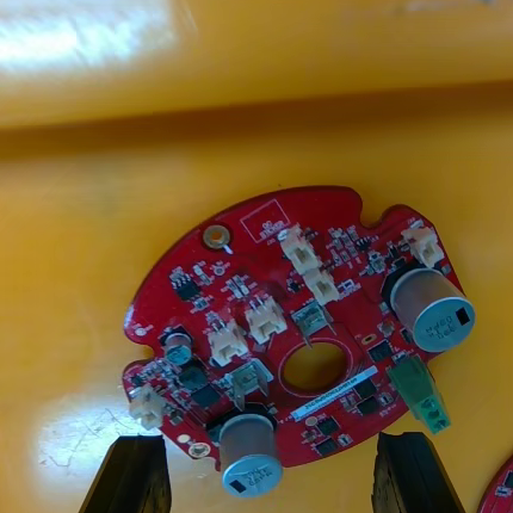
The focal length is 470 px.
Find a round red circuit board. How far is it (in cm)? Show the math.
Location: (298, 335)
Endpoints: (125, 394), (455, 274)
Apparent size = √((455 - 125)² + (394 - 274)²) = 351 px
Physical size ≈ 9.4 cm
Depth = focal length · physical size / apparent size = 470 · 9.4 / 351 = 12.6 cm
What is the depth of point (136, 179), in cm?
11.6
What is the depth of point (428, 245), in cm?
11.3
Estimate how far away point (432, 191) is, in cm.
12.5
